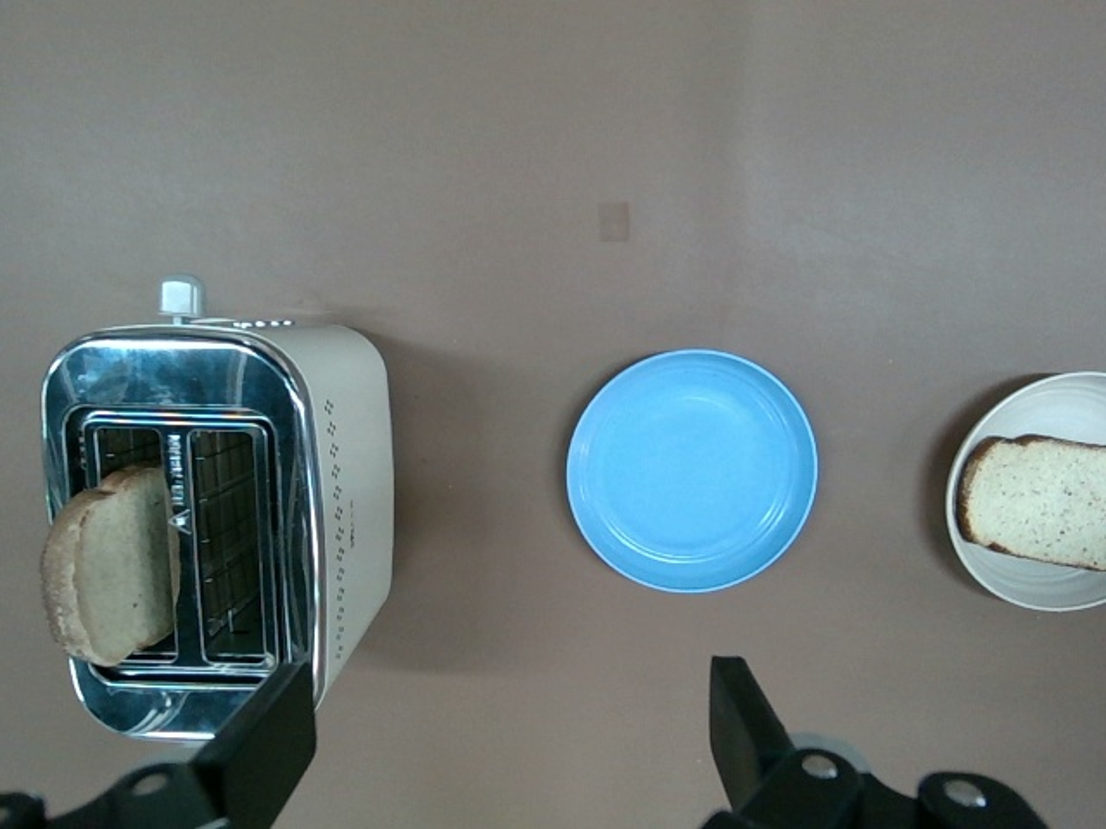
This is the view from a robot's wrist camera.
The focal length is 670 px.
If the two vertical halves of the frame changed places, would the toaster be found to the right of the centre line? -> yes
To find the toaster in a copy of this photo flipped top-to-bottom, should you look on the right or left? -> left
